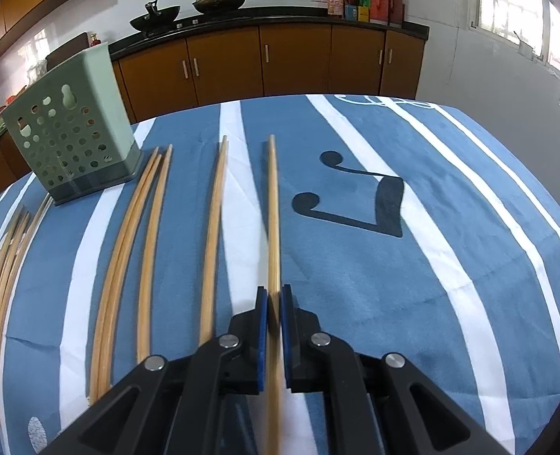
| nearer to lens (the point at 66,216 / the point at 337,244) | the point at 337,244 |
| depth to the point at 310,431 | 3.2 in |
| the point at 421,353 observed depth | 4.0 in |
| true distance the point at 393,208 to the point at 66,216 | 12.4 in |
